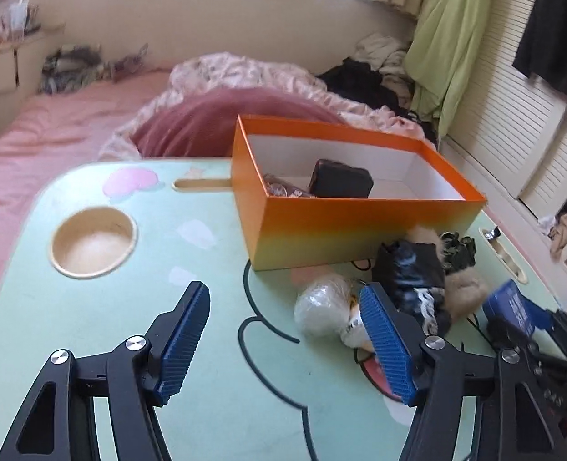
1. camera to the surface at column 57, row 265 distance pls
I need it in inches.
The surface at column 57, row 265 is at a depth of 7 in.
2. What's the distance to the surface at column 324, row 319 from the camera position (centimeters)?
Along the camera's viewing axis, the surface at column 324, row 319 is 17 cm out.
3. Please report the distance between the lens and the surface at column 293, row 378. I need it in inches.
Relative to the camera, the surface at column 293, row 378 sits at a depth of 6 in.
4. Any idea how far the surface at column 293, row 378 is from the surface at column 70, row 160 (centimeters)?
The surface at column 293, row 378 and the surface at column 70, row 160 are 72 cm apart.
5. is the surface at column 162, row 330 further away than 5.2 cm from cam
yes
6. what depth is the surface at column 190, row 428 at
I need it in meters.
Along the camera's viewing axis, the surface at column 190, row 428 is 0.13 m out.
